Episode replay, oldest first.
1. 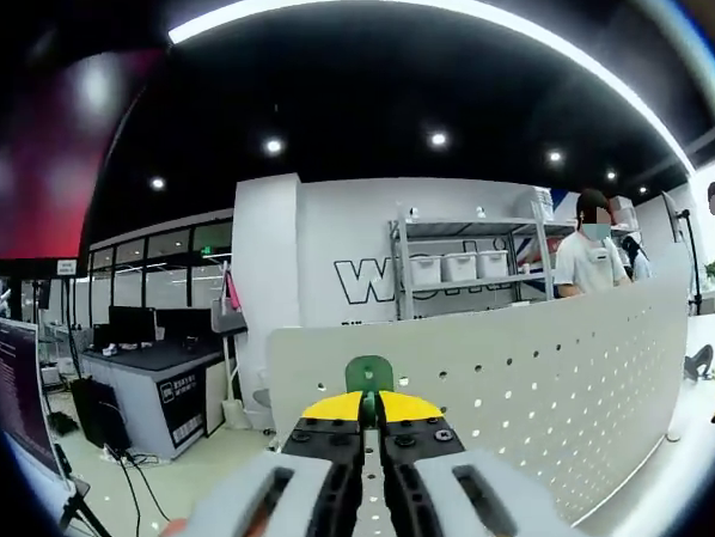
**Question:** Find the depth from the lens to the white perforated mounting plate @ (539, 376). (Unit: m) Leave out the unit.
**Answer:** 0.14

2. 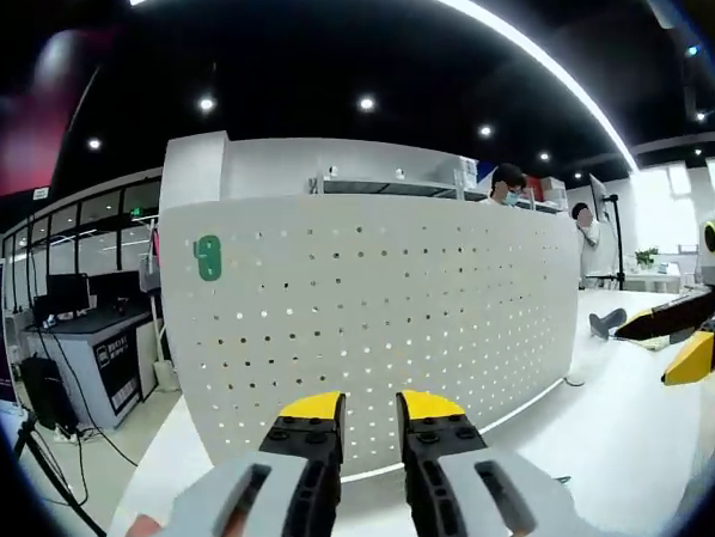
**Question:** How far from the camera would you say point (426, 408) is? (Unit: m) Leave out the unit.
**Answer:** 0.08

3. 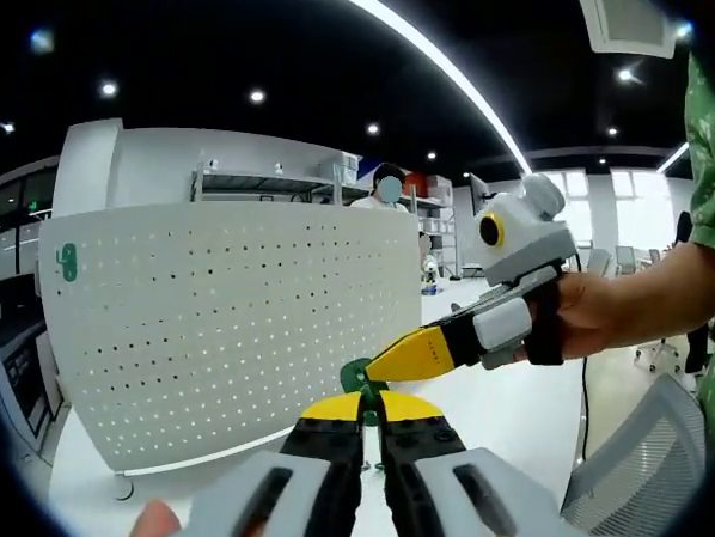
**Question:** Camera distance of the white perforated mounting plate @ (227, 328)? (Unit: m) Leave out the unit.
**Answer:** 0.30

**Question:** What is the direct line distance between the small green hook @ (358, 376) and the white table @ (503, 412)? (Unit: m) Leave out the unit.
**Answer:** 0.39

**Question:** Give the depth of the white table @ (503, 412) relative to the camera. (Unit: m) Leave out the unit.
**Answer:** 0.34

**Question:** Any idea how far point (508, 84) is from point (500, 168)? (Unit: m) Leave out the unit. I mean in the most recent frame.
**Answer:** 2.93

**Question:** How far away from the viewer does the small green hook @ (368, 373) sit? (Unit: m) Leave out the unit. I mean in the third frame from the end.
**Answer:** 0.12

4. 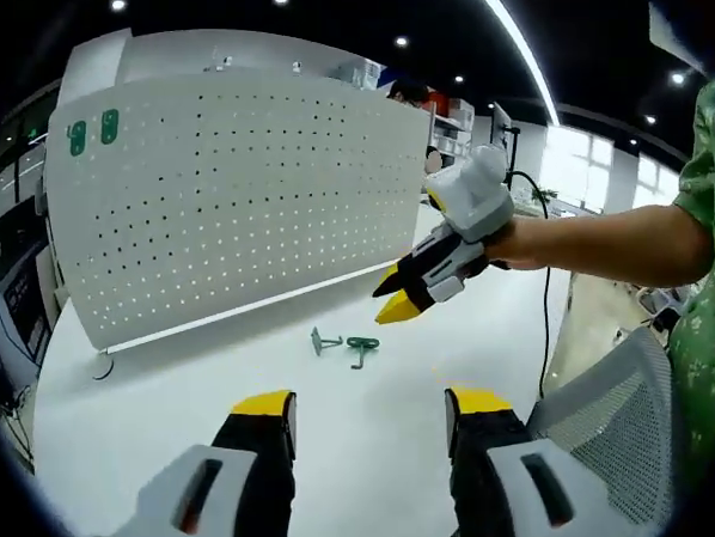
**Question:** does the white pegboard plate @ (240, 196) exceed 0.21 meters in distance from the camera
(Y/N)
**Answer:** Y.

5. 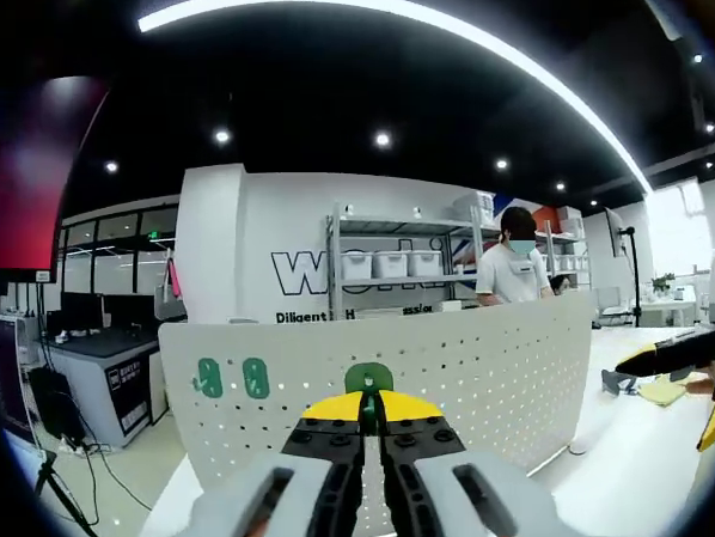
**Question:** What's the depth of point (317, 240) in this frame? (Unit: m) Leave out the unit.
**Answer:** 2.73

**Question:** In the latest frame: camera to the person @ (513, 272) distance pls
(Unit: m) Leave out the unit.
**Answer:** 1.39

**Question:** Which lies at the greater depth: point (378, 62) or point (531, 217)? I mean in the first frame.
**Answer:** point (531, 217)

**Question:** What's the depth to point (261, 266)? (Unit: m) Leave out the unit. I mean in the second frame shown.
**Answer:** 0.24

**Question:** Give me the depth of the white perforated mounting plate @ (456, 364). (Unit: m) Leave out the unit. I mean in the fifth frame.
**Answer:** 0.27

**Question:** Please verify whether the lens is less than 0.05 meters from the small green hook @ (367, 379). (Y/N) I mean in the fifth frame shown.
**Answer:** N.

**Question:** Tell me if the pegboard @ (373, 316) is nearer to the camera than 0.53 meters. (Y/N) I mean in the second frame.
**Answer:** Y.

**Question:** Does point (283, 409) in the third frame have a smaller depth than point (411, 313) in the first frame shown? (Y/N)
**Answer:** Y.

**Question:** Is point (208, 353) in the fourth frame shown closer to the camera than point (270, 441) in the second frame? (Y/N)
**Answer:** N.

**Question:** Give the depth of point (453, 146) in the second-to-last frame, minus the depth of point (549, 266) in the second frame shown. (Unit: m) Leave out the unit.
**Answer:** 3.43

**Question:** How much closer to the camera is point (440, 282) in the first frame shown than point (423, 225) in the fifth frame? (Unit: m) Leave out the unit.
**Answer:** 0.49

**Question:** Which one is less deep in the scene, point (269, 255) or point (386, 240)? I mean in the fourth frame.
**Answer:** point (269, 255)

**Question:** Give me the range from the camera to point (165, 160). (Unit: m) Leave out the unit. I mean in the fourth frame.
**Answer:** 0.23

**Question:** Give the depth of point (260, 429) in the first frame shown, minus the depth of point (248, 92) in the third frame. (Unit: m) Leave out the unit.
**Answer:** -0.33

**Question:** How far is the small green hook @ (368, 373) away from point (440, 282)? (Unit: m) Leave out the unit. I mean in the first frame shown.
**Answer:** 2.03

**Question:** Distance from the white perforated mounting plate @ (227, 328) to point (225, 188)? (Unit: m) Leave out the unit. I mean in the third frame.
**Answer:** 2.50

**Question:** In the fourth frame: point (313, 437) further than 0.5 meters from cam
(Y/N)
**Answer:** N.

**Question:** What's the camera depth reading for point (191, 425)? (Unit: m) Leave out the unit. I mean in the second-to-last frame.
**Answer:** 0.19

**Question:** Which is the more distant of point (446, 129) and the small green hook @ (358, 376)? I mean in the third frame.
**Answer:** point (446, 129)

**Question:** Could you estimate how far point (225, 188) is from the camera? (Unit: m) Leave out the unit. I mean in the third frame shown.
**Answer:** 2.29

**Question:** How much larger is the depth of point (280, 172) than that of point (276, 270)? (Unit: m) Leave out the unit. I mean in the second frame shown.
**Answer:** 2.35

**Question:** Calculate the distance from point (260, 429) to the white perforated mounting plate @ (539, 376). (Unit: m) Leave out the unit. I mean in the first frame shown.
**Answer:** 2.45

